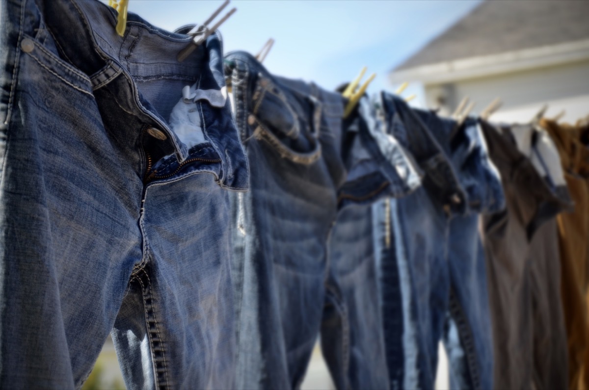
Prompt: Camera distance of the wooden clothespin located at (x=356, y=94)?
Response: Approximately 1.305 m.

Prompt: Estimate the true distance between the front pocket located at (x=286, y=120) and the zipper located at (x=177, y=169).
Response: Around 0.223 m, point to point.

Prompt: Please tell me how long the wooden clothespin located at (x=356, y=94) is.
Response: I'd put the wooden clothespin located at (x=356, y=94) at 0.076 m.

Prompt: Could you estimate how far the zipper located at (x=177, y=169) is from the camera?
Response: Around 0.940 m.

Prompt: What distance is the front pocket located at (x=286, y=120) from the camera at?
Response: 1.124 m from the camera.

